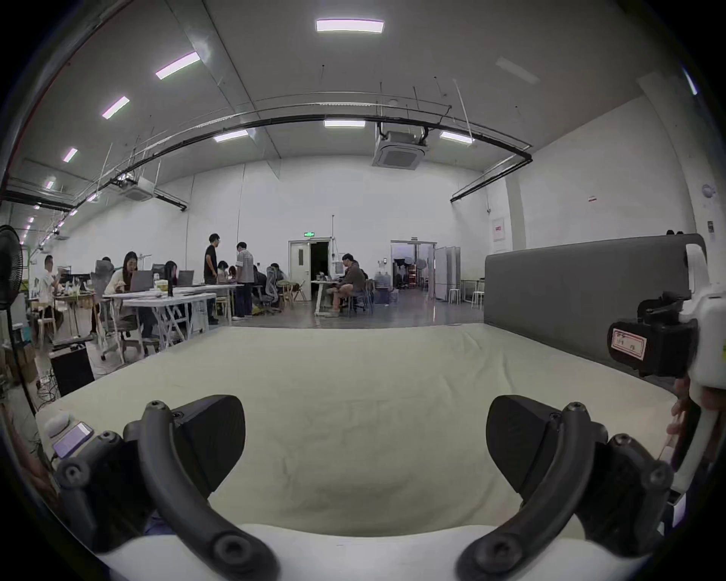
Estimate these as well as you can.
Comparing how far the spot at (x=350, y=215) and the spot at (x=252, y=310) are from the camera, the farther is the spot at (x=350, y=215).
From the viewpoint of this photo, the spot at (x=383, y=211) is seven hundred seventeen centimetres away.
The camera is separated from the spot at (x=433, y=261) by seven hundred forty-five centimetres.
The depth of the spot at (x=501, y=199) is six hundred sixty-five centimetres.
